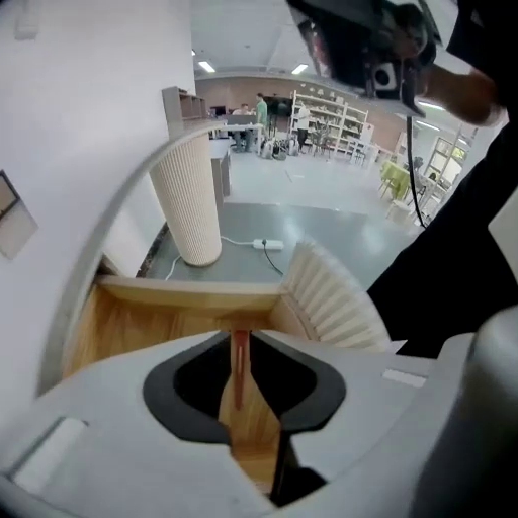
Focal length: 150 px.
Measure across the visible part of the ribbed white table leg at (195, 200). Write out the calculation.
True size ~ 25.4 cm
Opposite edges: (160, 205), (215, 198)
Size in pixels = sqrt((215 - 160)**2 + (205 - 198)**2) = 55 px
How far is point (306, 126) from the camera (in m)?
3.734
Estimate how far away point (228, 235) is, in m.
1.152
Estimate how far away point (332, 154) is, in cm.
372.2
